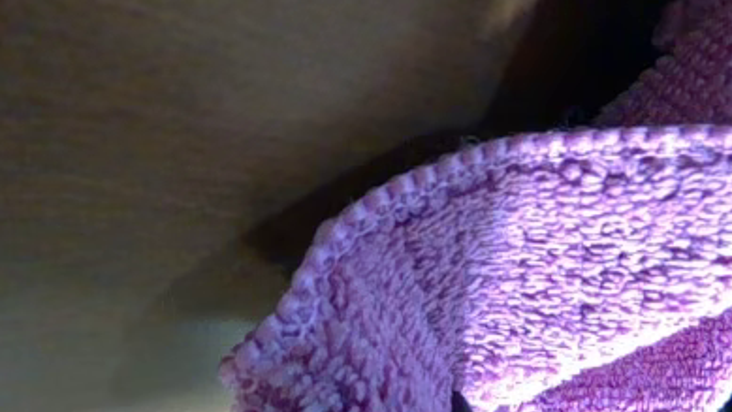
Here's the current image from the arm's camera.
the spot at (407, 384) depth estimate: 2.6 in
depth at the spot at (685, 145): 2.7 in
distance between the spot at (407, 384) and the spot at (230, 326): 0.9 in
